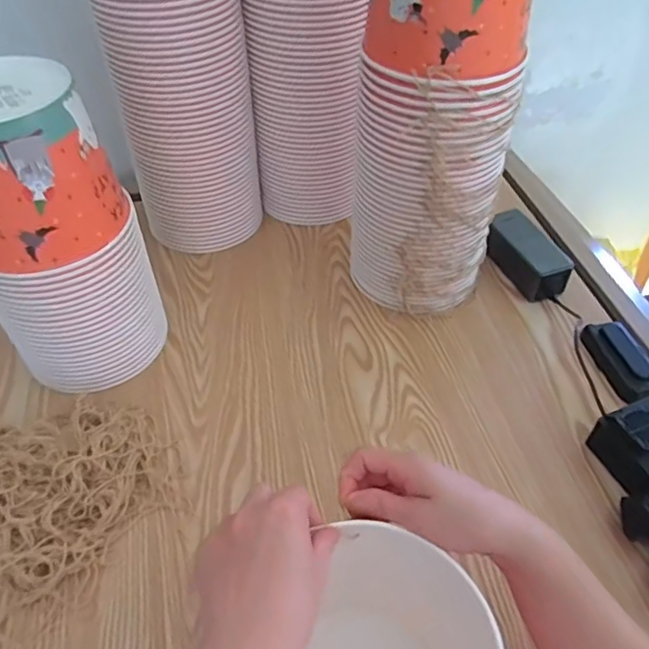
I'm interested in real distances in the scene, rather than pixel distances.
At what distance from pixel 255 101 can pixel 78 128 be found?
31.8 centimetres

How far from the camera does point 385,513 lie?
0.40 metres

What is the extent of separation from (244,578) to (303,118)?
0.62 meters

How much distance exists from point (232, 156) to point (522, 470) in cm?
51.2

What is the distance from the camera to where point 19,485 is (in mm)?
526

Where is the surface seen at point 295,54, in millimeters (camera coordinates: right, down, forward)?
(-36, -335, 725)

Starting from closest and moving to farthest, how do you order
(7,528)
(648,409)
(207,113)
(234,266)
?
(7,528), (648,409), (207,113), (234,266)

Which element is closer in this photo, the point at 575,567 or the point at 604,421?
the point at 575,567

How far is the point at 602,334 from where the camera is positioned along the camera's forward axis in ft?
2.19

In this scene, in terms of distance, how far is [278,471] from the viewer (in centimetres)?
57.4

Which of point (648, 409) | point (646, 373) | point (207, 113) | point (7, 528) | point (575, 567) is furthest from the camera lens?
point (207, 113)

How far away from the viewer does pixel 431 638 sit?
446mm

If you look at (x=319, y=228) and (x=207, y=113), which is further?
(x=319, y=228)

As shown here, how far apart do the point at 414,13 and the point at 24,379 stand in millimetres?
553

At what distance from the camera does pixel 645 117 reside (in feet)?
4.31

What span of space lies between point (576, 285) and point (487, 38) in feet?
1.21

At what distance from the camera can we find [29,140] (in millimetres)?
460

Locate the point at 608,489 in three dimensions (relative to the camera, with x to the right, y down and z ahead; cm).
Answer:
(27.5, 16.1, 55.6)

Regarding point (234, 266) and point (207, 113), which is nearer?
point (207, 113)

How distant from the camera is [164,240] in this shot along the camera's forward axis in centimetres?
82.8

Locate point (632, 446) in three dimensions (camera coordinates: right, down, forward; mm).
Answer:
(287, 114, 534)

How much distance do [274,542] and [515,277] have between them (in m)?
0.54

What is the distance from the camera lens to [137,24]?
2.073 feet
